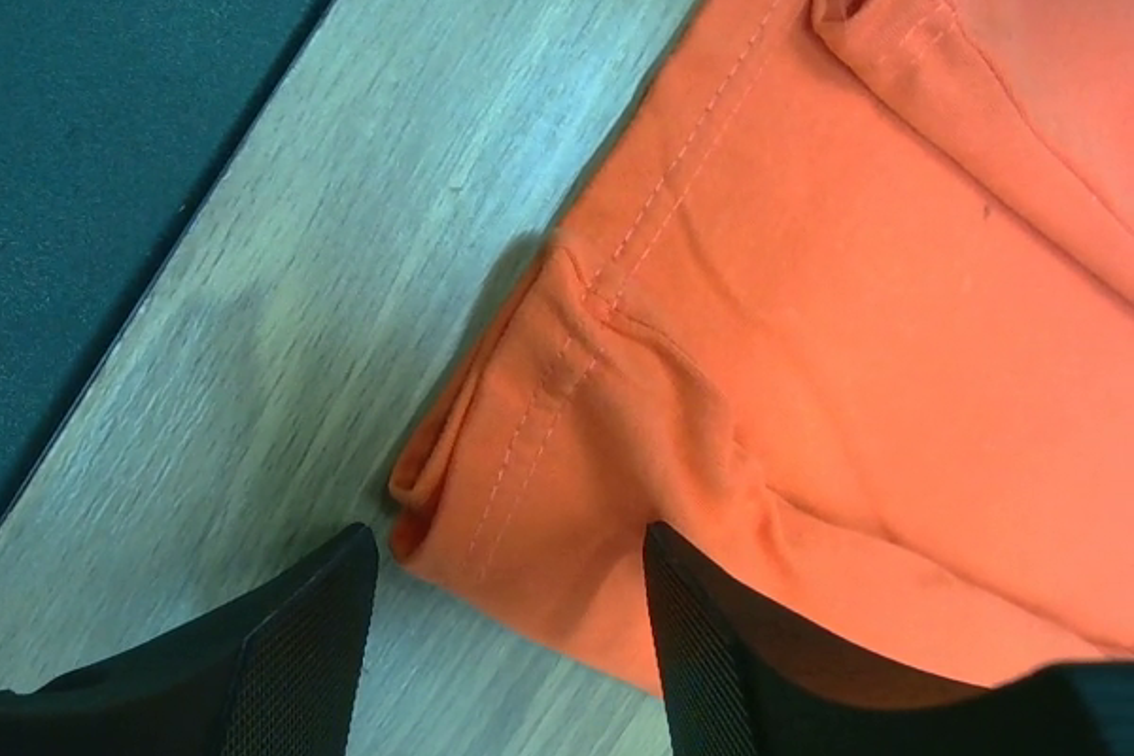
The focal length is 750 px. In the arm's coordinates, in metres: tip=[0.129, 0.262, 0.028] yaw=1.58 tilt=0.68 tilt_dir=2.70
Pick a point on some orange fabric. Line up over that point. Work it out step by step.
Orange fabric: at (821, 333)
Spot straight below the gripper: (501, 533)
Gap right in the picture ≈ 0.077 m
Gap up in the picture ≈ 0.036 m
Picture right, in the arm's axes = (cos(yaw), sin(yaw)) = (cos(1.58), sin(1.58)) = (-0.009, 1.000)
Picture up, in the arm's axes = (-sin(yaw), cos(yaw)) = (-1.000, -0.009)
Move = gap right × picture right + gap up × picture up = 0.077 × (-0.009, 1.000) + 0.036 × (-1.000, -0.009) = (-0.037, 0.077) m
New position = tip + move = (0.129, 0.262) + (-0.037, 0.077) = (0.092, 0.339) m
Length of the move = √((-0.037)² + 0.077²) = 0.085 m
Lined up to begin with (within 0.02 m)? 0.085 ≥ 0.02, so no
